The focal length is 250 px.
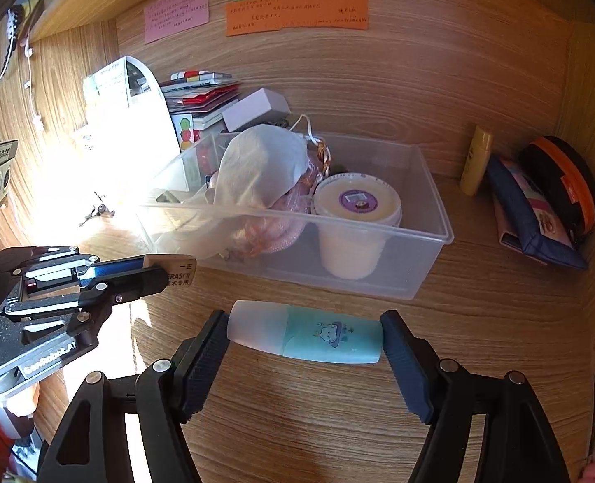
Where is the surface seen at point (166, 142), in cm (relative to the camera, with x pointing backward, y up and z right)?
(-28.9, 13.3, -17.5)

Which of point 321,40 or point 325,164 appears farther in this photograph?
point 321,40

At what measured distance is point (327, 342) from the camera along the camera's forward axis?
0.330ft

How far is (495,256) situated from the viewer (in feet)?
0.708

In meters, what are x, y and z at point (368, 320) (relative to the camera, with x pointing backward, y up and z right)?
(-0.108, -0.036, 0.032)

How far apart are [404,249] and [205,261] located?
6.51 inches

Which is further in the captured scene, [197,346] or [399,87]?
[399,87]

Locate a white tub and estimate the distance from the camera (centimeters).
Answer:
[355,224], 14.8 centimeters

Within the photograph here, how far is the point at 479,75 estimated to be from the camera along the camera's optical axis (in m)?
0.223

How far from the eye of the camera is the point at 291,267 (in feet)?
0.639

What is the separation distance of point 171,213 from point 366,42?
12.47 inches

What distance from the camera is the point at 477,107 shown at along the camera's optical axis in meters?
0.255

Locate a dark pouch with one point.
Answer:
(530, 220)

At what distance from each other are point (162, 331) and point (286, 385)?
0.110 meters

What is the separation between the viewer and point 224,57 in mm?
309

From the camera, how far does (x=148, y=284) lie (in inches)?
5.38

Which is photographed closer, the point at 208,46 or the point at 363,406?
the point at 363,406

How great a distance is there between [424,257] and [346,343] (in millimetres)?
89

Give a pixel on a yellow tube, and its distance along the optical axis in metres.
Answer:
[477,159], 0.263 metres

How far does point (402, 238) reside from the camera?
14.6 cm
